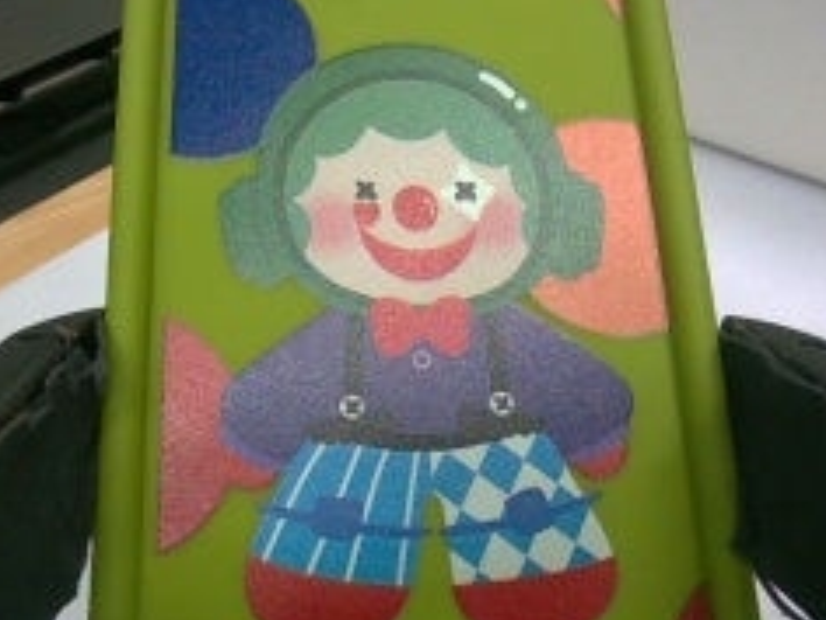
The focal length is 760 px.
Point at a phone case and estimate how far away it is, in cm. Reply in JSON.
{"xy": [418, 569], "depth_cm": 8.0}
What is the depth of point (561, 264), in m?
0.09
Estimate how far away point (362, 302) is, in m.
0.09
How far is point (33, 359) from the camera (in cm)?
7.9
